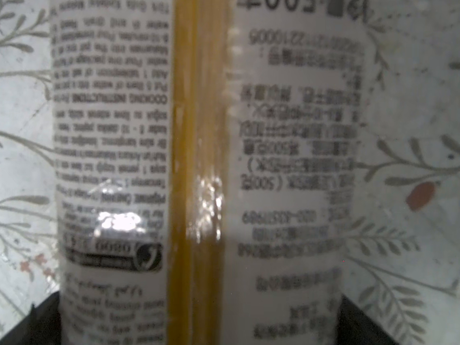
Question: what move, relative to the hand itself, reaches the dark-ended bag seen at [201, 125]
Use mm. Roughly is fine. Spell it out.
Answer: Right by two millimetres / up by sixty-four millimetres / back by one millimetre.

